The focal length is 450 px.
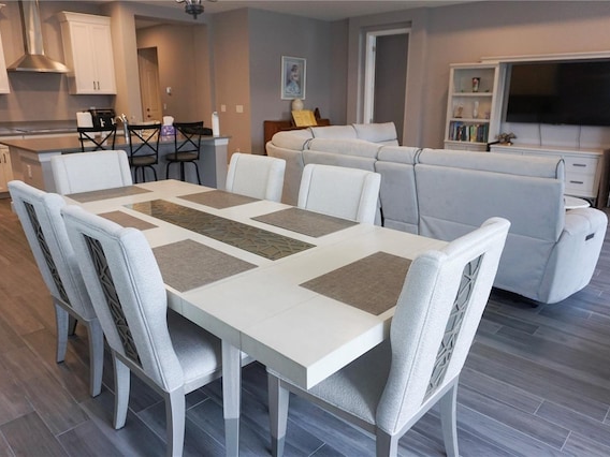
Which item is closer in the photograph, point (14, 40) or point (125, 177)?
point (125, 177)

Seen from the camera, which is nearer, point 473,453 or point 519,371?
point 473,453

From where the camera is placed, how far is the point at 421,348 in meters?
1.14

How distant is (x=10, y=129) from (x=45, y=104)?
778mm

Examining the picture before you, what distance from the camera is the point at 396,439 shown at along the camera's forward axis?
1.26 metres

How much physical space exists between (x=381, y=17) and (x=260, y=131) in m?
2.74

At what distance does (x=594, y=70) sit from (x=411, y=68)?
101 inches

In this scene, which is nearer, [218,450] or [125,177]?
[218,450]

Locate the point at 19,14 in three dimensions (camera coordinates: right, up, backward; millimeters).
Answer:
(-3920, 2946, -6157)

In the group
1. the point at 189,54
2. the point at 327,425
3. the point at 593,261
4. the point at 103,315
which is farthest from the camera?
the point at 189,54

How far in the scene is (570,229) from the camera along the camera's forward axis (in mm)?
2655

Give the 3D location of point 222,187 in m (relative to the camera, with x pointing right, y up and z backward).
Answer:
(-1.02, 0.51, -5.53)

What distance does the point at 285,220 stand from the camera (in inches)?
85.5

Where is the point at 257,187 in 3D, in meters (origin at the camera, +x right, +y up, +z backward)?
(-0.30, 0.26, -2.80)

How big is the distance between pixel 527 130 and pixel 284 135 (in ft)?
13.2

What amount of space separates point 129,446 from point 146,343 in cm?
65

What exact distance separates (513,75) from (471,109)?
0.73 metres

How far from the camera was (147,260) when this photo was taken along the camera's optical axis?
1288 mm

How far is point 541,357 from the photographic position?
2339mm

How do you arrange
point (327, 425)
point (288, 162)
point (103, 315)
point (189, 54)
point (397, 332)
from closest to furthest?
point (397, 332), point (103, 315), point (327, 425), point (288, 162), point (189, 54)

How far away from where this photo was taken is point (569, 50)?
19.1ft

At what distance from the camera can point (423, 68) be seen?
710 centimetres

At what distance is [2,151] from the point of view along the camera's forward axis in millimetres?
5821
